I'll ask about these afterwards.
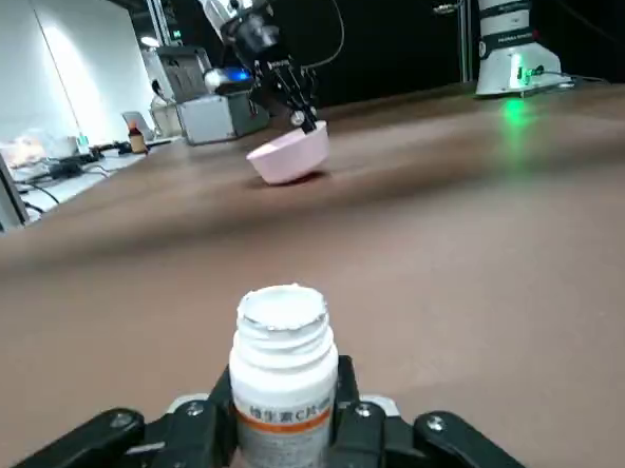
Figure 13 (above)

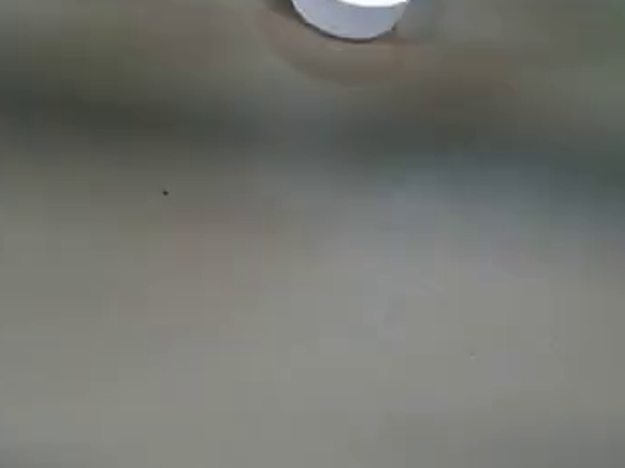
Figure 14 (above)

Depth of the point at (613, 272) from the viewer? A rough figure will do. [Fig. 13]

230 mm.

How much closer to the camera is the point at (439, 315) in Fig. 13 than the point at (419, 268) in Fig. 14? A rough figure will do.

260 mm.

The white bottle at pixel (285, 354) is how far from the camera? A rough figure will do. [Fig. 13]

112 mm.

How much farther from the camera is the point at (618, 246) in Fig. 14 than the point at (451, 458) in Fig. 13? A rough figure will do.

441 mm.

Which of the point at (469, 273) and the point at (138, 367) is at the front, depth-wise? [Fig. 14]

The point at (138, 367).

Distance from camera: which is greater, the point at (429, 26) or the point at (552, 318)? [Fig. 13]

The point at (429, 26).

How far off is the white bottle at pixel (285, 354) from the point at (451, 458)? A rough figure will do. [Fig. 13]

48 mm.

